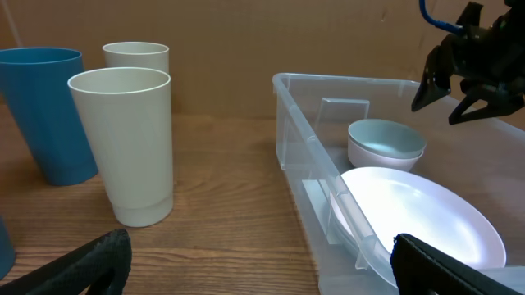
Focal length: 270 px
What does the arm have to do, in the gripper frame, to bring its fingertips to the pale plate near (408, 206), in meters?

It's 0.192 meters right, 0.150 meters down and 0.210 meters forward.

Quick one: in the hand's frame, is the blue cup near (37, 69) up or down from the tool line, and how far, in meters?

The up/down move of the end effector in its own frame that lines it up with the blue cup near (37, 69) is 0.025 meters up.

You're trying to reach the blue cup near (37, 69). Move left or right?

That's left.

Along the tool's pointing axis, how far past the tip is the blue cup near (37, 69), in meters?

Looks like 0.215 meters.

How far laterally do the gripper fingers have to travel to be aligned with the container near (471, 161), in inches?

From here, 11.6 inches right.

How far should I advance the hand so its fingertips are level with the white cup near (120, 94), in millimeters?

Looks like 148 millimeters.

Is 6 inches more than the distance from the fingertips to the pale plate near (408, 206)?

no

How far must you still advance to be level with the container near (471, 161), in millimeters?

About 259 millimeters, forward only.

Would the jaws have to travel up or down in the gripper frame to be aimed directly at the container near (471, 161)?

In the gripper's frame, the vertical direction toward the container near (471, 161) is down.

